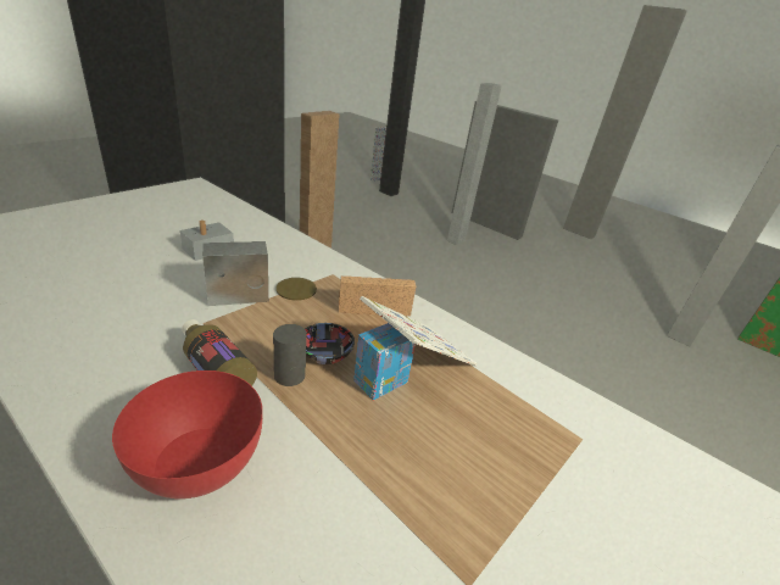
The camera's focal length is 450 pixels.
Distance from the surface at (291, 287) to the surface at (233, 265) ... 15 cm
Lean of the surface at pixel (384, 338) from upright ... 90 degrees
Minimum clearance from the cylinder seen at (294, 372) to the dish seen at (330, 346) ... 1 cm
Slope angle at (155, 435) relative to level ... 57 degrees
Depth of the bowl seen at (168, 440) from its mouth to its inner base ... 8 cm
